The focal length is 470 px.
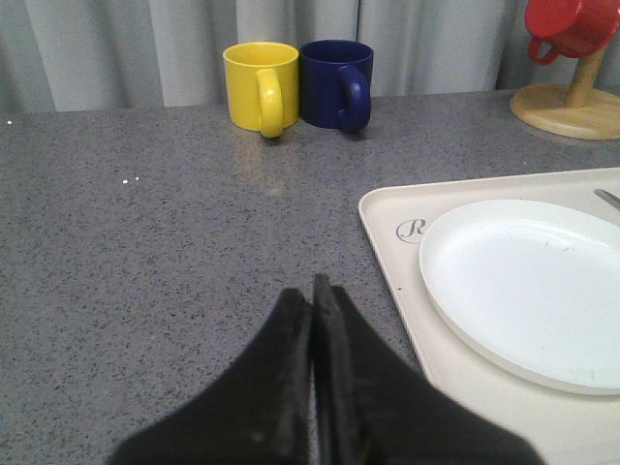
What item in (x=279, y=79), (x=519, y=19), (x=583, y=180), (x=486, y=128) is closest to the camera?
(x=583, y=180)

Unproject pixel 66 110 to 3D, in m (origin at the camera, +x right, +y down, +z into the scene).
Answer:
(-0.315, -0.129, 0.616)

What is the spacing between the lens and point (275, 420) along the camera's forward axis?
0.207 feet

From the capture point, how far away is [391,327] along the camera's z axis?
0.326 metres

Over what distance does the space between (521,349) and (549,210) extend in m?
0.149

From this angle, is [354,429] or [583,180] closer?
[354,429]

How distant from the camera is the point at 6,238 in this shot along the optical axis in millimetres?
403

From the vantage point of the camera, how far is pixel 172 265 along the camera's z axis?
0.377 m

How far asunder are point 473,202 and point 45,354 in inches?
14.33

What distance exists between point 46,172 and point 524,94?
582 millimetres

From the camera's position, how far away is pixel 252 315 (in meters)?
0.336

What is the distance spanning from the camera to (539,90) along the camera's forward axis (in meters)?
0.641

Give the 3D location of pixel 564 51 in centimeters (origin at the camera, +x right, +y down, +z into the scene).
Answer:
(27.6, -17.3, 52.2)

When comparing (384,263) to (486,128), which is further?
(486,128)

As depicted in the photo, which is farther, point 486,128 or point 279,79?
point 486,128

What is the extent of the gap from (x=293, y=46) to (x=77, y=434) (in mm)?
502

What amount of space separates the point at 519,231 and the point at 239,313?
0.244 m

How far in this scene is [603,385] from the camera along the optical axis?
0.911ft

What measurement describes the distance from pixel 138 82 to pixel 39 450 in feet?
1.626

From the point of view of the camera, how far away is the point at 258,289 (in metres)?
0.356

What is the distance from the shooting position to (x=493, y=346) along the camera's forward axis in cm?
31.2

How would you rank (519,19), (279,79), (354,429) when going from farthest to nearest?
(519,19), (279,79), (354,429)

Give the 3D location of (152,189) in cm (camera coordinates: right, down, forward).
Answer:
(-15.5, -2.1, 46.6)
